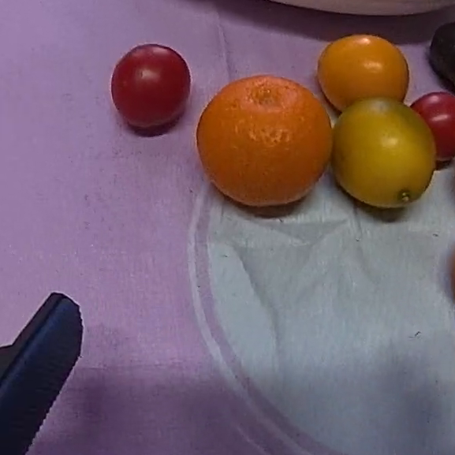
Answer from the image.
(1) Which object is physically narrower, the big orange at pixel column 265, row 134 or the small red cherry tomato at pixel column 151, row 80?
A) the small red cherry tomato B) the big orange
Solution: A
(2) The big orange at pixel column 265, row 134 stays where it is. Does the small red cherry tomato at pixel column 151, row 80 need to be moved left or right to reach it?
A) left B) right
Solution: B
